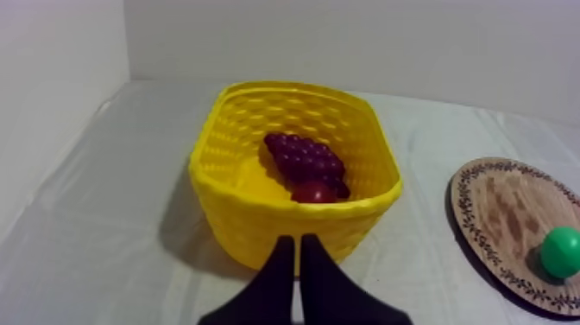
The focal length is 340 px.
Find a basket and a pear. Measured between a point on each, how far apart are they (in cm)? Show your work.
Basket: at (259, 229), depth ≈ 26.0 cm
Pear: at (563, 251), depth ≈ 29.4 cm
Offset across the image ≈ 36.0 cm
Depth offset = 29.4 - 26.0 = 3.4 cm
Straight-line distance = √(offset across the image² + depth offset²) = √(36.0² + 3.4²) = 36.2 cm
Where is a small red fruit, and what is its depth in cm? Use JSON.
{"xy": [314, 193], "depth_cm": 35.6}
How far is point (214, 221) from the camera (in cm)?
29.3
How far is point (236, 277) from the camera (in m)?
0.316
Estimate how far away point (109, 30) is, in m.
0.564
